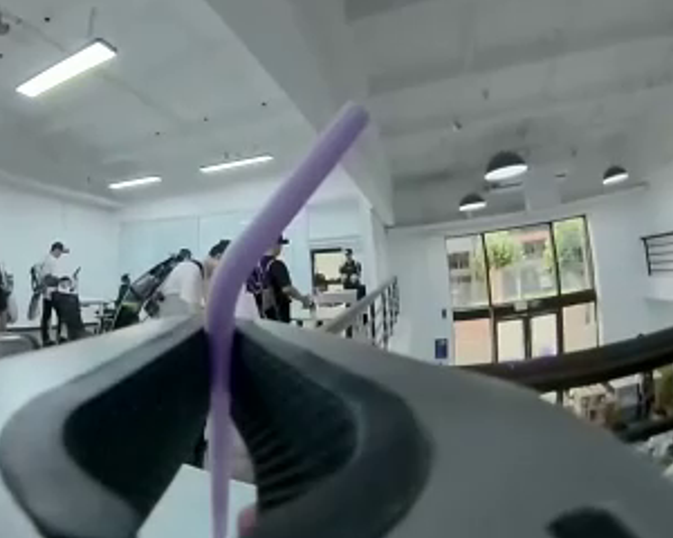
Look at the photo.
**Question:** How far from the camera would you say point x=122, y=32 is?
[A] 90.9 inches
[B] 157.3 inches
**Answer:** A

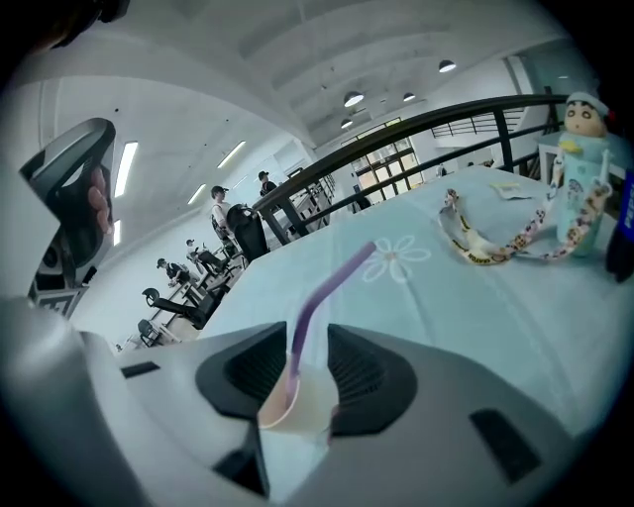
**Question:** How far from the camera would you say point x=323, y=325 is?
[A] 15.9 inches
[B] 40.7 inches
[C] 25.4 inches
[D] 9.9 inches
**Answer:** D

